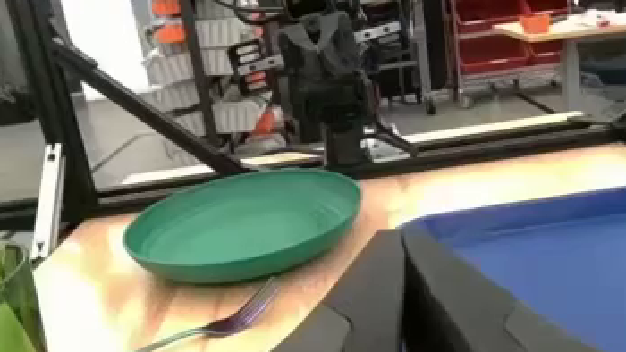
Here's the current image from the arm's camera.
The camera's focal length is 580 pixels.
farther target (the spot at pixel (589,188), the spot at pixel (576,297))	the spot at pixel (589,188)
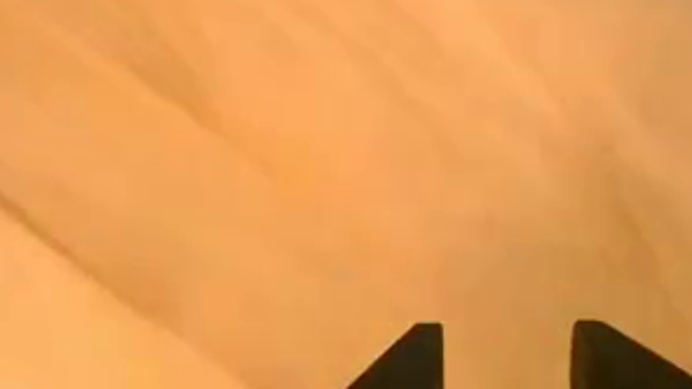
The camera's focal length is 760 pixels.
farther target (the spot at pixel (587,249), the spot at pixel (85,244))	the spot at pixel (85,244)
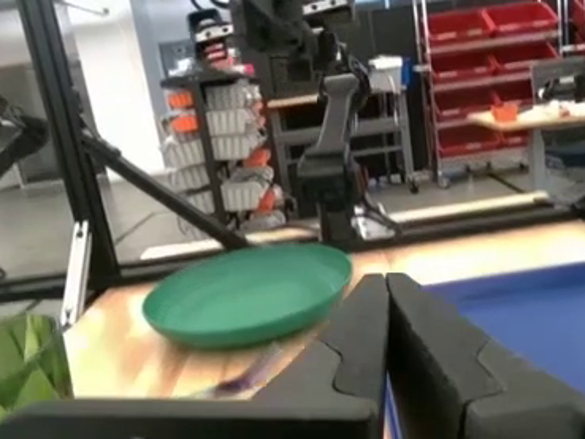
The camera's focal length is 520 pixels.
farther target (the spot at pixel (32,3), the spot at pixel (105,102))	the spot at pixel (105,102)
